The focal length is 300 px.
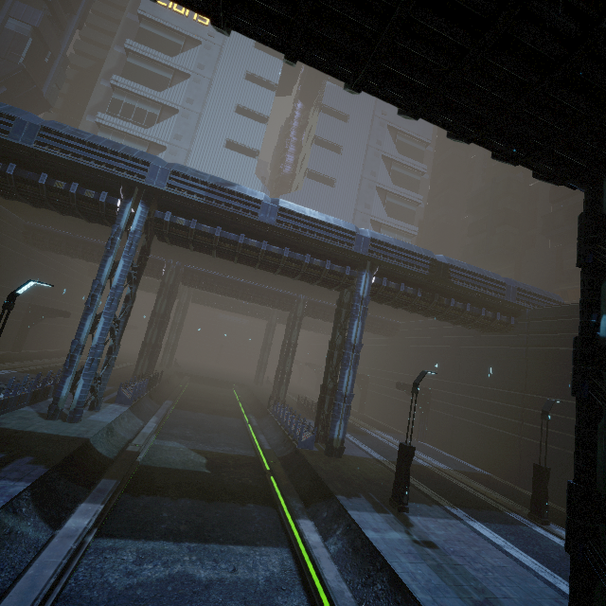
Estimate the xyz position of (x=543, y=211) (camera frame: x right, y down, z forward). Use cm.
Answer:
(3119, -1187, 3938)

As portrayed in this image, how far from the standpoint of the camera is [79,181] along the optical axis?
15.3m

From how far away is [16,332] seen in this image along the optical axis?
30297 mm

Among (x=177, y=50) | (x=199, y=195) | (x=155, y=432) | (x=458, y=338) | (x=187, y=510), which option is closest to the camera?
(x=187, y=510)

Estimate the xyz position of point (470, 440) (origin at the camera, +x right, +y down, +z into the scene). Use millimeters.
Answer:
(13203, 10884, 23938)

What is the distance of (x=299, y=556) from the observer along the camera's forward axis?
9383mm

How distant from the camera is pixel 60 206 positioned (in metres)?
15.9

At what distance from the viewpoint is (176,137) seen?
138ft

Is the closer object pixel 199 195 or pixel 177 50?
pixel 199 195

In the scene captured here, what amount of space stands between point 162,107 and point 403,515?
173 ft

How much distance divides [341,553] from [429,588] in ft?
9.58

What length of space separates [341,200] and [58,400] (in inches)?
1717

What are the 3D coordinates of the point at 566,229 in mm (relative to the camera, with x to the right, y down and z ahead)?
(28285, -7871, 32500)

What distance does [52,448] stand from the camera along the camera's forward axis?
11.1m

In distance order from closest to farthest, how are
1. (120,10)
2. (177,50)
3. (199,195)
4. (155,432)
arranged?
(199,195) → (155,432) → (177,50) → (120,10)

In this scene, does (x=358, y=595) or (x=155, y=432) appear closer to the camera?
(x=358, y=595)

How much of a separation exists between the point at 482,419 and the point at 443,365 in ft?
20.7

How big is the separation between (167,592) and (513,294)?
24.6m

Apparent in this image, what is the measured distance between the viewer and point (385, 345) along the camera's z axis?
3881cm

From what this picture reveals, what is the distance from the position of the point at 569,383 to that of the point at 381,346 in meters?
22.1

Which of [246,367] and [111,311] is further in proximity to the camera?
[246,367]

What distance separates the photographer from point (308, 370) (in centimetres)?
6562

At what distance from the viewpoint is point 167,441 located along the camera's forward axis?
1741 cm
